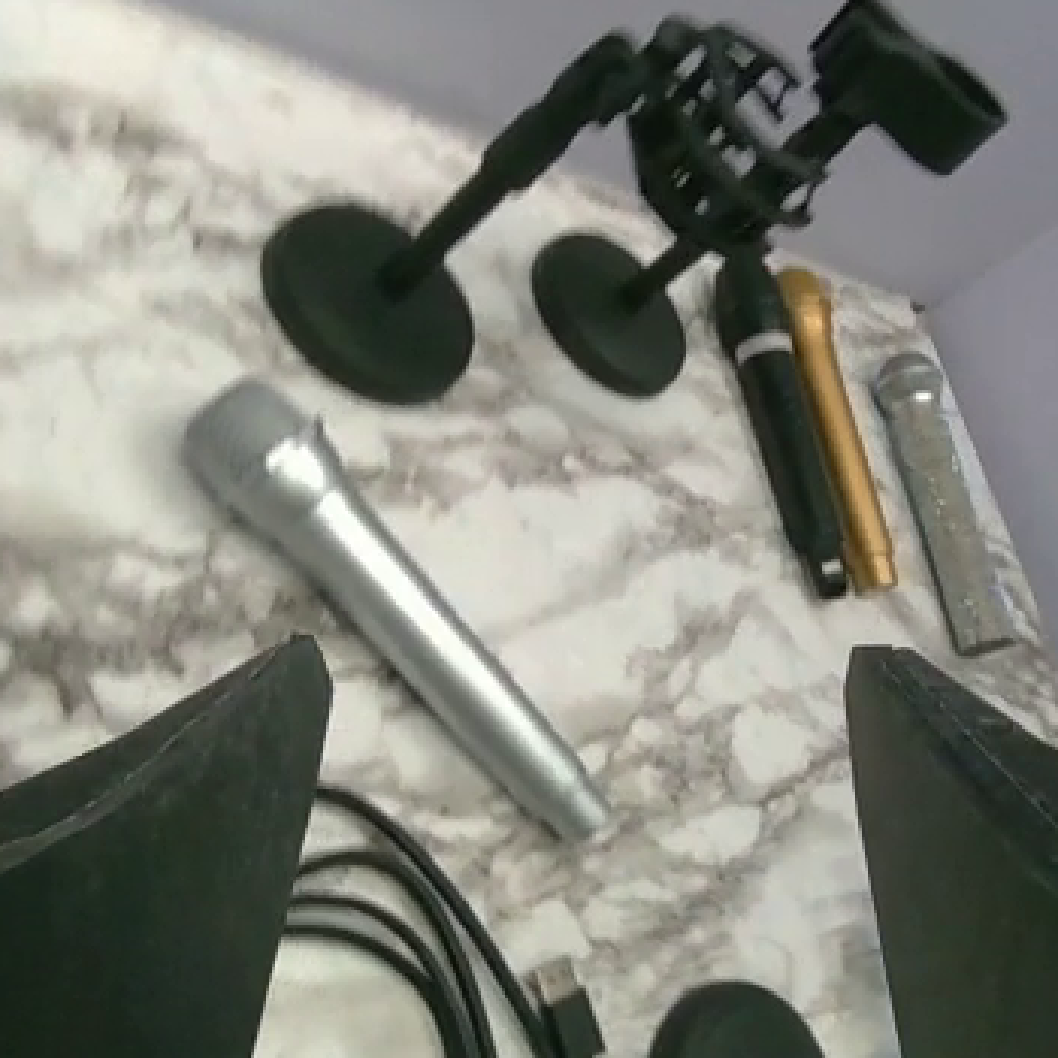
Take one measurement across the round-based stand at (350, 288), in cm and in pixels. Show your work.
Actual size ≈ 10.5 cm
Opposite edges: (284, 222), (449, 387)
Size in the image = √((449 - 284)² + (387 - 222)²) = 233 px
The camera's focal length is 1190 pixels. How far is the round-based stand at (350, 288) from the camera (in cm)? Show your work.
Distance from the camera = focal length × actual size / size in the image = 1190 × 10.5 / 233 = 53.6 cm
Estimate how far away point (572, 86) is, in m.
0.469
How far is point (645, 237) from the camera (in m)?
0.781
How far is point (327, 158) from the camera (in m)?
0.602
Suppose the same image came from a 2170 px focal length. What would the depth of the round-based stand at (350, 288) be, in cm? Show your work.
Distance from the camera = focal length × actual size / size in the image = 2170 × 10.5 / 233 = 97.8 cm
